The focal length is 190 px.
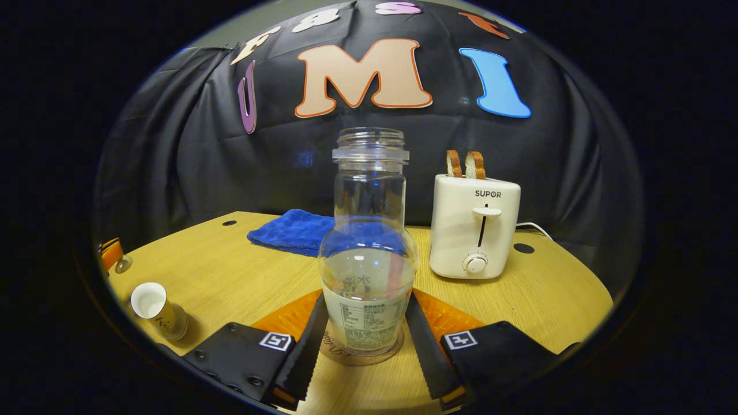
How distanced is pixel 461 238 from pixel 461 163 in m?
0.28

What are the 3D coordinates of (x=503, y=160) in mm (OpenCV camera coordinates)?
(347, -153, 369)

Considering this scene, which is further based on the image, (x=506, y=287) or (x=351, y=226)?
(x=506, y=287)

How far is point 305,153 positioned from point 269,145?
0.16m

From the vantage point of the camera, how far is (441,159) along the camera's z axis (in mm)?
421

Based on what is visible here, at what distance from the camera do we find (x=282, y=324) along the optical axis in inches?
3.18

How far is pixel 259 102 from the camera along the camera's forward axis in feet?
1.50

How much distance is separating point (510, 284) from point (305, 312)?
0.996 feet

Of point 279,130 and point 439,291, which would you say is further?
point 279,130

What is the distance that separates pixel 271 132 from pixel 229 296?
551mm

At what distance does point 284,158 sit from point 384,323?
0.58m

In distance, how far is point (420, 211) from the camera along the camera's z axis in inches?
19.19

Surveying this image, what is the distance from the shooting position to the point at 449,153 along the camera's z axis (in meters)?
0.29

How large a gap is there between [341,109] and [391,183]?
18.13 inches

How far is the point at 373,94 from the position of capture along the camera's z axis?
391 mm

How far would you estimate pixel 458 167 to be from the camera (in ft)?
0.91

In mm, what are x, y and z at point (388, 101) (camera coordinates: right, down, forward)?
(49, -320, 392)

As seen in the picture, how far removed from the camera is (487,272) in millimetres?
224

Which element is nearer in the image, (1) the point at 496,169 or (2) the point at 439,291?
(2) the point at 439,291

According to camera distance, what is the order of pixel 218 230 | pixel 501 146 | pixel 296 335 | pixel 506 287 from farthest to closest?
pixel 218 230
pixel 501 146
pixel 506 287
pixel 296 335

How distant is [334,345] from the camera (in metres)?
0.14

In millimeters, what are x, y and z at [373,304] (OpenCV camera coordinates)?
(2, 56, 88)

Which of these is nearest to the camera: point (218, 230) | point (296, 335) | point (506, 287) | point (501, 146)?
point (296, 335)
